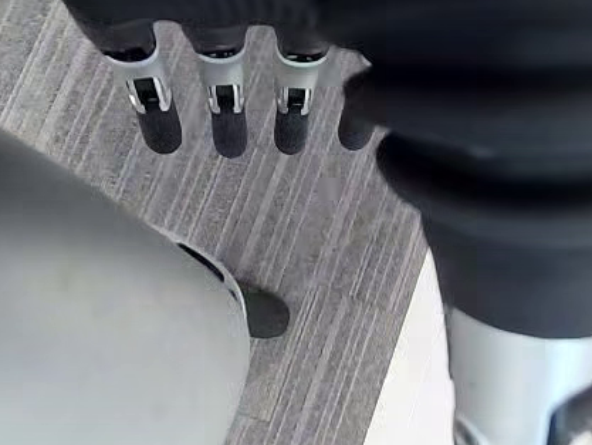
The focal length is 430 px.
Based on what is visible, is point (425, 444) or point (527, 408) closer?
point (527, 408)

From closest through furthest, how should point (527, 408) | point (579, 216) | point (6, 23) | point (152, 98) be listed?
point (579, 216)
point (527, 408)
point (152, 98)
point (6, 23)

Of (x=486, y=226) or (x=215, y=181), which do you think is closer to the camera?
(x=486, y=226)

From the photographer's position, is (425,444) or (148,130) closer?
(148,130)

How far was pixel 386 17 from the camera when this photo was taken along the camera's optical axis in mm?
60

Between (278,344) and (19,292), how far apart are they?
0.548 meters

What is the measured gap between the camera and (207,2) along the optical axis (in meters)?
0.084

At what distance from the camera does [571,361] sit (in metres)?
0.084

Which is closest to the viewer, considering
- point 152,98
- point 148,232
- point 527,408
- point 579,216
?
point 579,216

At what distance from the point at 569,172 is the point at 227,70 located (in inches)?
5.78

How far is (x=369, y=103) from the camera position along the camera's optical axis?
0.238ft

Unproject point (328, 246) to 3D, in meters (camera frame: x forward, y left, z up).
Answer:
(0.618, -0.048, -0.034)

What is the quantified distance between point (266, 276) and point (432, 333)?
0.767ft

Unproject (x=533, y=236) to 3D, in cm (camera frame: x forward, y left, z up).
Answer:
(6.5, -3.7, -0.2)

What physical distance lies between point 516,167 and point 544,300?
26 mm

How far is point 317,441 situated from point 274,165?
0.388m

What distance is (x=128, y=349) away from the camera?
0.099 meters

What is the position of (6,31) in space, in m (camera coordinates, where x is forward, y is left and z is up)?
(0.509, 0.348, 0.230)

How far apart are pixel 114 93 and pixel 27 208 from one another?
0.518 meters

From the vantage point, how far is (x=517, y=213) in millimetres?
64

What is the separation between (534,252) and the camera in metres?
0.067

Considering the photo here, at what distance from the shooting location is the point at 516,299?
7.5cm

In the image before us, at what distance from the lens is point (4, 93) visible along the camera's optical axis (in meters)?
0.511
